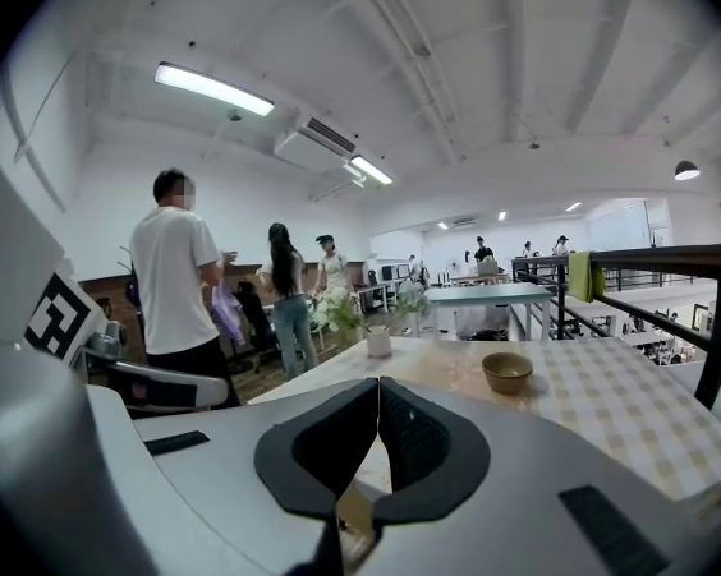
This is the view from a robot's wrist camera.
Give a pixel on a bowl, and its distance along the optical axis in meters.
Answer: [506, 371], 0.36 m
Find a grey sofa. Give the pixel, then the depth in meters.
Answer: not in frame
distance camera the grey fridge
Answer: not in frame
